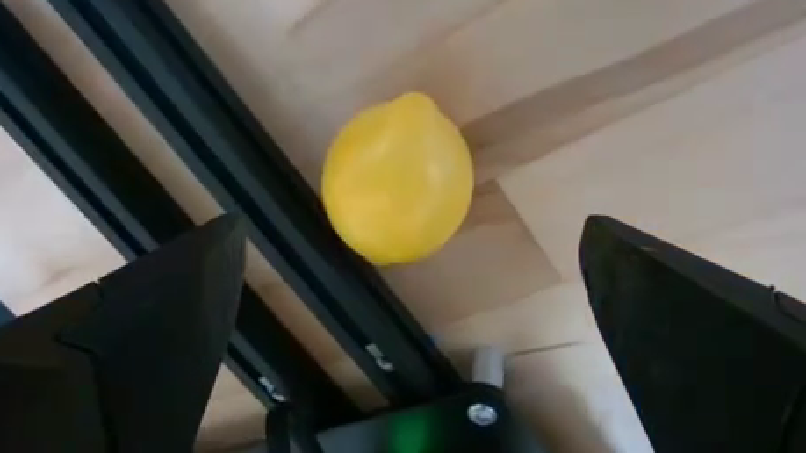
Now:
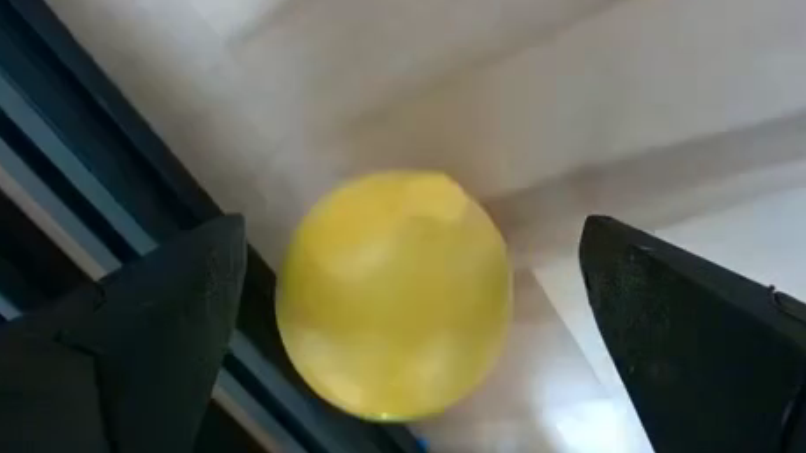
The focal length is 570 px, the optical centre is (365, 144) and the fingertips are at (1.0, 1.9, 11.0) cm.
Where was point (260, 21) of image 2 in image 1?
[308, 14]
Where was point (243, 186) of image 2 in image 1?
[298, 128]
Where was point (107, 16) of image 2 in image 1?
[211, 18]
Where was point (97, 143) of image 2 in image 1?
[204, 99]
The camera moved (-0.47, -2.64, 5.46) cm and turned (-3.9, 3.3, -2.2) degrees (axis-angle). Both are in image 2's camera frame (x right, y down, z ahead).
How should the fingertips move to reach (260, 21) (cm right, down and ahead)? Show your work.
Same point in image 1: (308, 14)
Lens distortion: small
Corrected for the turn = (308, 14) rotated by (3.9, -3.3, 2.2) degrees = (279, -31)
Parallax in y = -31 - 21 = -52 px
Pixels from centre = -31 - 144 = -175 px
Depth = (focal length · move down - pixels from centre · move ahead) / parallax = (570 · (-2.64) - (-175) · 5.46) / (-52) = (-1504.8 - (-955.5)) / (-52) = -549.3 / (-52) = 10.6 cm
Right of the camera = (x - centre x) · depth / focal length = (260 - 365) · 10.6 / 570 = -2.0 cm
Down from the camera = (y - centre y) · depth / focal length = (21 - 144) · 10.6 / 570 = -2.3 cm
From the fingertips = (right, down, depth) - fingertips = (-2.0, -2.3, 10.6) - (1.0, 1.9, 11.0) = (-3.0, -4.2, -0.4) cm
Between the fingers? no
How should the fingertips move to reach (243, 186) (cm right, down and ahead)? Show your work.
Same point in image 1: (298, 128)
Lens distortion: small
Corrected for the turn = (298, 128) rotated by (3.9, -3.3, 2.2) degrees = (266, 85)
Parallax in y = 85 - 186 = -101 px
Pixels from centre = 85 - 144 = -59 px
Depth = (focal length · move down - pixels from centre · move ahead) / parallax = (570 · (-2.64) - (-59) · 5.46) / (-101) = (-1504.8 - (-322.14)) / (-101) = -1182.66 / (-101) = 11.7 cm
Right of the camera = (x - centre x) · depth / focal length = (243 - 365) · 11.7 / 570 = -2.5 cm
Down from the camera = (y - centre y) · depth / focal length = (186 - 144) · 11.7 / 570 = 0.9 cm
From the fingertips = (right, down, depth) - fingertips = (-2.5, 0.9, 11.7) - (1.0, 1.9, 11.0) = (-3.5, -1.0, 0.7) cm
Between the fingers? maybe
